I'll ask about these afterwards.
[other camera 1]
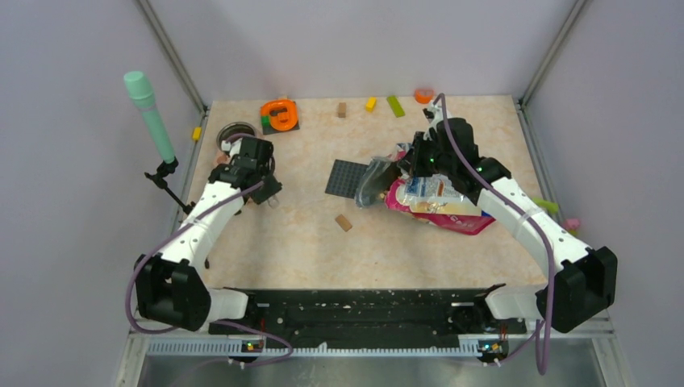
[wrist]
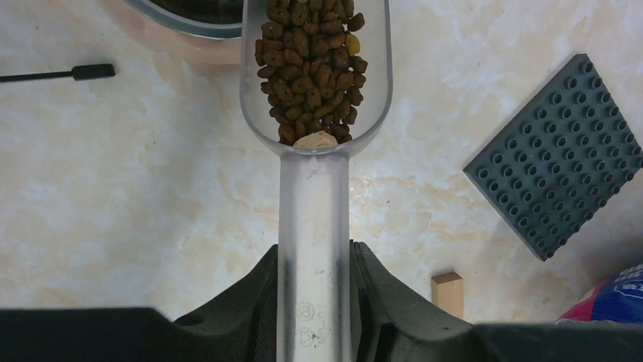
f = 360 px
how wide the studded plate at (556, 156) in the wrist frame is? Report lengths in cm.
12.8 centimeters.
